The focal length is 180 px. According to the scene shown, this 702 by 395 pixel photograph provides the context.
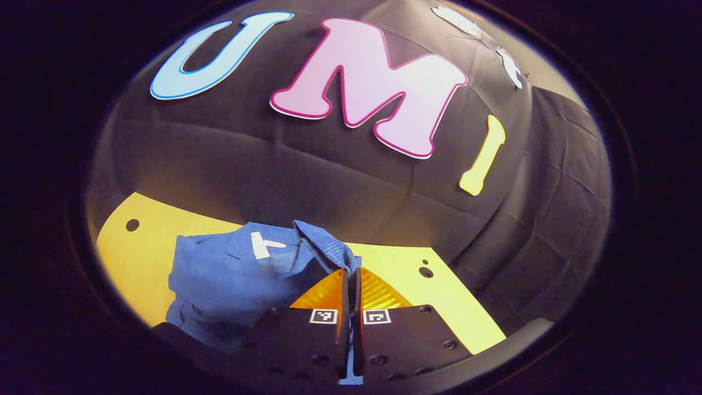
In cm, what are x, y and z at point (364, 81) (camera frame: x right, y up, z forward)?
(2.4, 24.6, 24.4)

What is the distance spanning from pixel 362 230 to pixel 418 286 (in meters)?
0.246

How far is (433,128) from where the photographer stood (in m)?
0.324

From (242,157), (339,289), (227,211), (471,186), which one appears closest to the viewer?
(339,289)

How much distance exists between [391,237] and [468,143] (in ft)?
1.283

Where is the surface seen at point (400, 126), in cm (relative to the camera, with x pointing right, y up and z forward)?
(9.7, 17.2, 31.1)

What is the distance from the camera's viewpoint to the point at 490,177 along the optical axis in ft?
1.491

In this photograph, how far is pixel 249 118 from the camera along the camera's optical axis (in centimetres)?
24.3

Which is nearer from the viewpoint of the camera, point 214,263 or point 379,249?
point 214,263

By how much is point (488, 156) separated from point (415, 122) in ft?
1.016

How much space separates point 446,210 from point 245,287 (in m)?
0.591

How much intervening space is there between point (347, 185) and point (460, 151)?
0.312m

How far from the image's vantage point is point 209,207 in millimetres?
332

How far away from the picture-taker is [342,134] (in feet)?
1.013

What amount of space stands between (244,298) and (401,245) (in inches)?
19.82

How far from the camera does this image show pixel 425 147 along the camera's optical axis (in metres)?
0.351

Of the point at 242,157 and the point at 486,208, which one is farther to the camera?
the point at 486,208

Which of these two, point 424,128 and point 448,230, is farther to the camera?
point 448,230

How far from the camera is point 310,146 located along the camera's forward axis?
0.311 m

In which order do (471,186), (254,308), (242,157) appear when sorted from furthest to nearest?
(471,186) > (242,157) > (254,308)

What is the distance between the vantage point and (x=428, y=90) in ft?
0.873

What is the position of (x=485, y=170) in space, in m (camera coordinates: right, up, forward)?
(0.430, 0.116, 0.433)

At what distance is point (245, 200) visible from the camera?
1.148 feet
